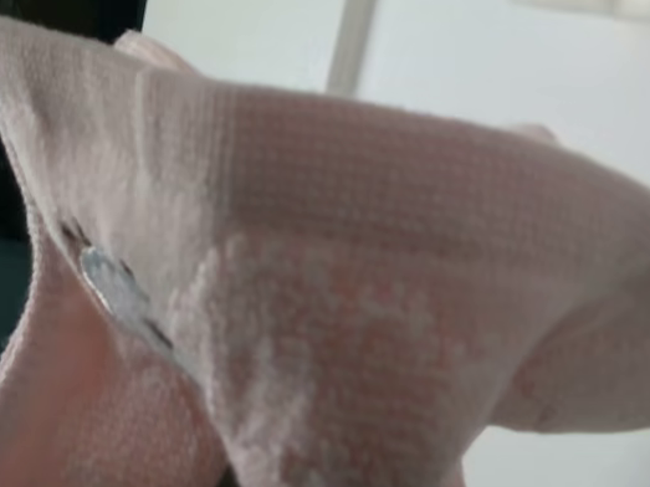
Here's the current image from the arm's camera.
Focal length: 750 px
### How far does the camera sit from the point at [384, 56]?
Close to 382mm.

### How far does the camera sit from the point at [394, 26]?
Close to 379mm.

### How far does the camera sit from the point at [251, 47]?
Close to 511mm.

### How far does the camera sit from the point at [603, 9]?
Close to 268mm.

### How far does the camera sit from the point at [609, 107]?
Close to 266mm.

### How far does the camera sit from the point at [361, 57]?
Close to 400mm.

### Is the point at [480, 92] less than 700mm away from where the picture was taken? Write 1 for yes and 0 for no.
1

### Estimate the distance that separates the point at [384, 56] and the point at [480, 92].
Roughly 76mm in a straight line.

